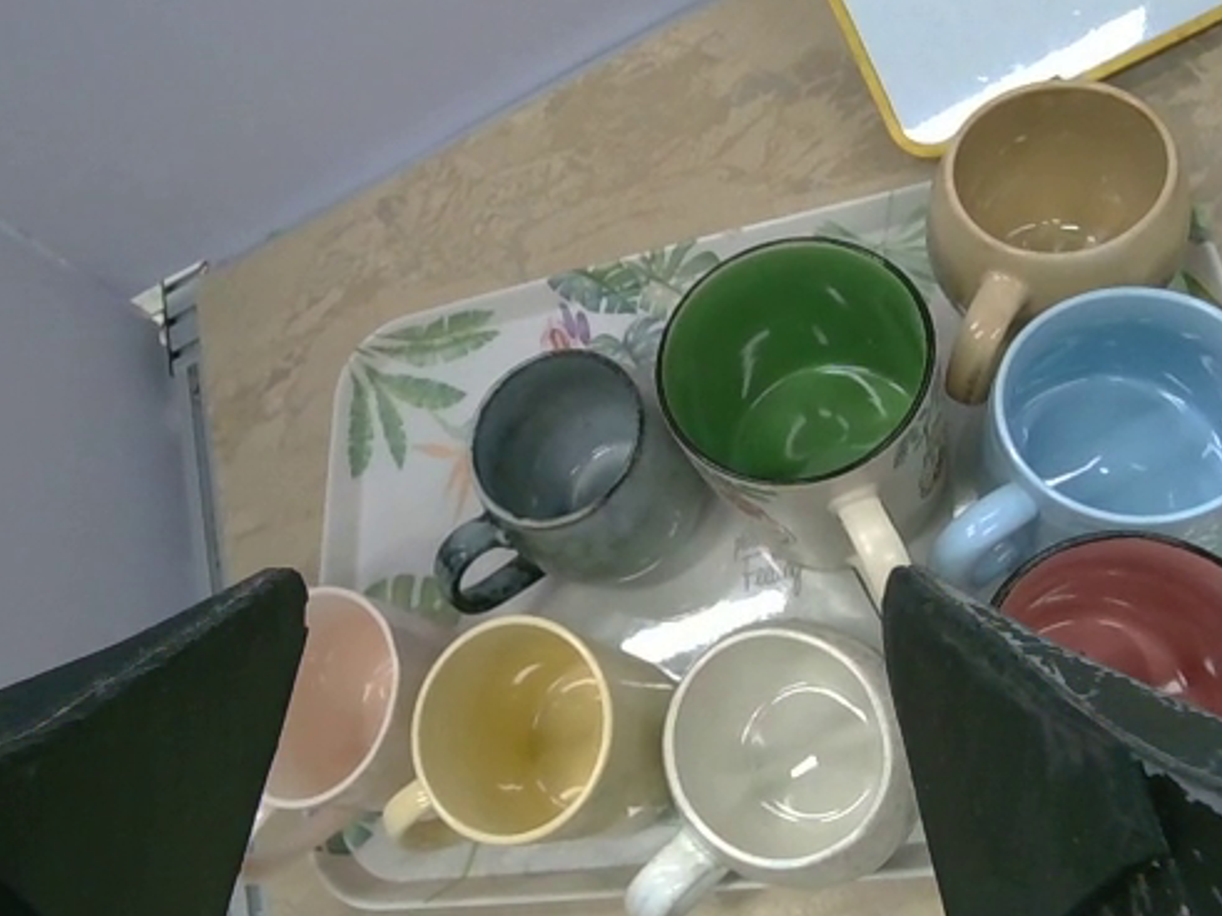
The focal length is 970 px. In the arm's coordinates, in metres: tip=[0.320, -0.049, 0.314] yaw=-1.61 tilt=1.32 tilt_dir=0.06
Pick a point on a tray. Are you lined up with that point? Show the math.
Tray: pixel (394, 357)
Going straight down, the gripper lands at: (858, 788)
Gap right in the image ~ -0.243 m
Gap up in the image ~ 0.246 m
Image right, in the arm's axes = (cos(yaw), sin(yaw)) = (cos(-1.61), sin(-1.61)) = (-0.039, -0.999)
Image up, in the arm's axes = (-sin(yaw), cos(yaw)) = (0.999, -0.039)
Move = gap right * image right + gap up * image up = -0.243 * (-0.039, -0.999) + 0.246 * (0.999, -0.039) = (0.255, 0.233) m
Target = tip + move = (0.320, -0.049) + (0.255, 0.233) = (0.575, 0.184) m
Length of the move = sqrt(0.255**2 + 0.233**2) = 0.345 m
Lined up (within 0.02 m)? 0.345 >= 0.02, so no
